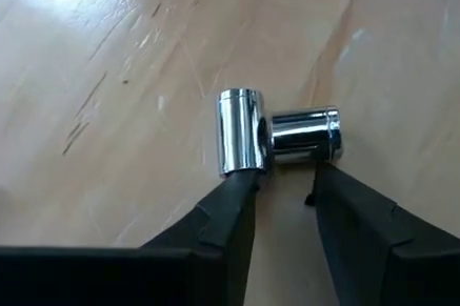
Tool tip up/down in camera frame to the short shiny chrome cylinder located at <305, 142>: up
the short shiny chrome cylinder located at <305, 142> offset from gripper (L/R): 0.4 centimeters to the right
